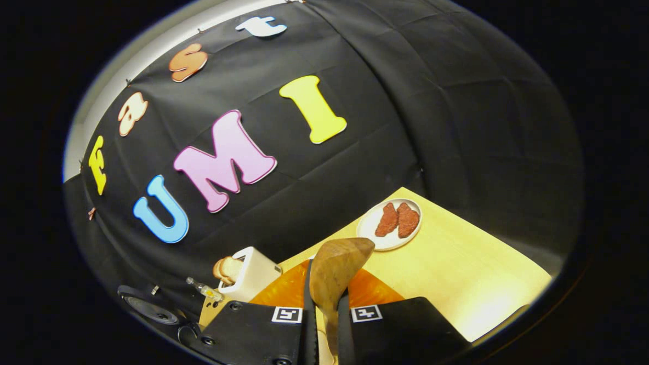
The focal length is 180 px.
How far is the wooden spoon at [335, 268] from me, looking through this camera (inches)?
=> Approximately 3.3 inches
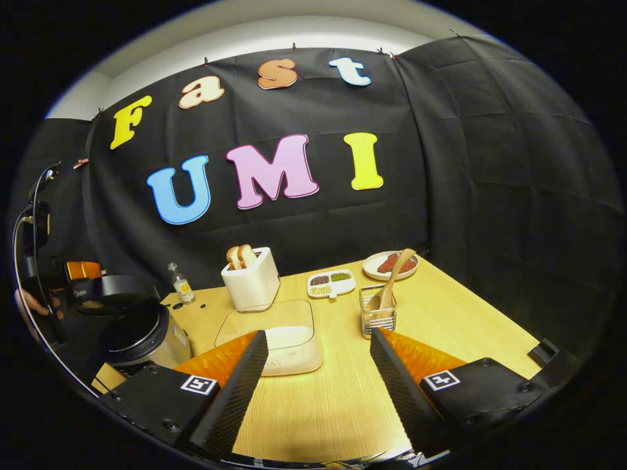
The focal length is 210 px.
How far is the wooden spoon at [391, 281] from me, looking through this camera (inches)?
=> Approximately 16.4 inches
